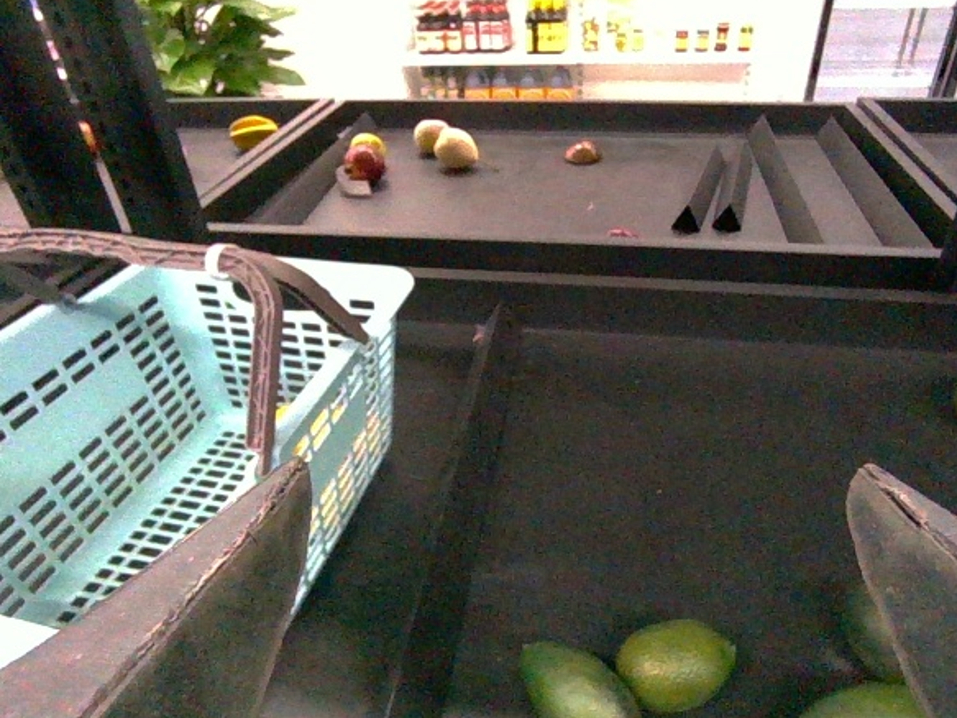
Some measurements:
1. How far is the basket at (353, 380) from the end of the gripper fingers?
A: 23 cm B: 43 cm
B
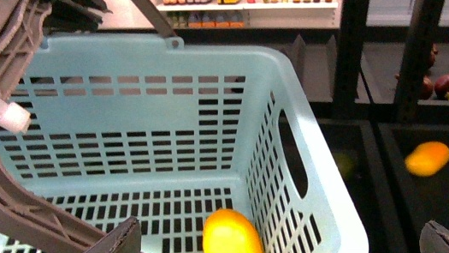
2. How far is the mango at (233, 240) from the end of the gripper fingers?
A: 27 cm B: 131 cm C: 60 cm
A
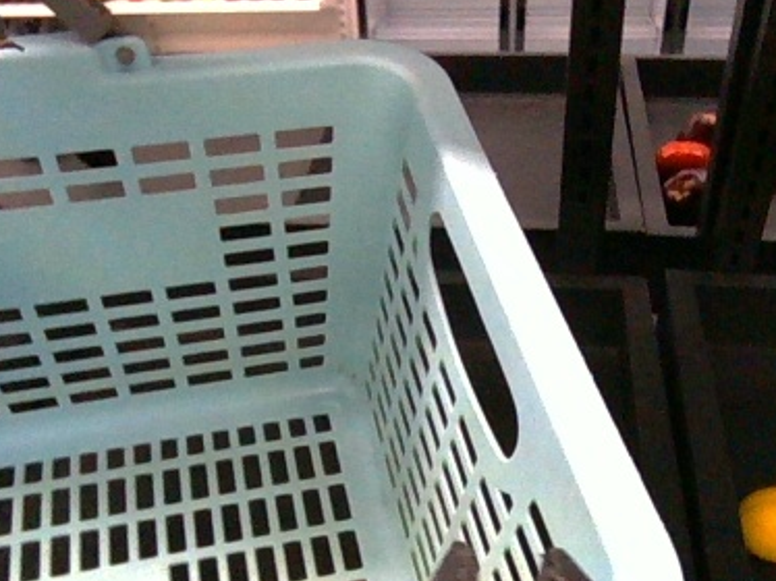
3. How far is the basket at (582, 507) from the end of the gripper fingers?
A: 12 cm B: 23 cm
A
